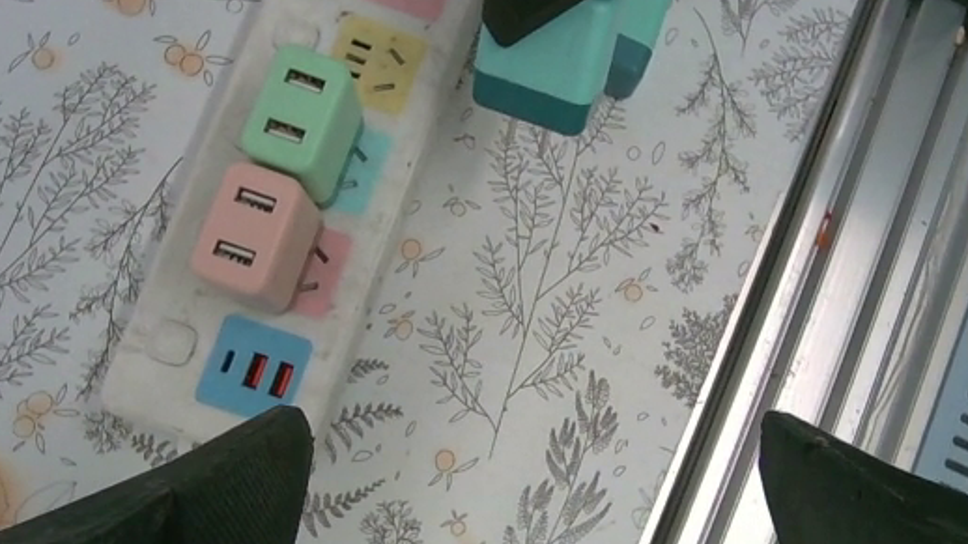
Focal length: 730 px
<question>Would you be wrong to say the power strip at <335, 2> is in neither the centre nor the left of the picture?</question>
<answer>yes</answer>
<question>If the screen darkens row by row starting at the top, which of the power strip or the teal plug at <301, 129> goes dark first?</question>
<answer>the power strip</answer>
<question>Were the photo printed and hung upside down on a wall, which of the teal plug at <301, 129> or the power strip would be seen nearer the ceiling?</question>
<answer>the teal plug</answer>
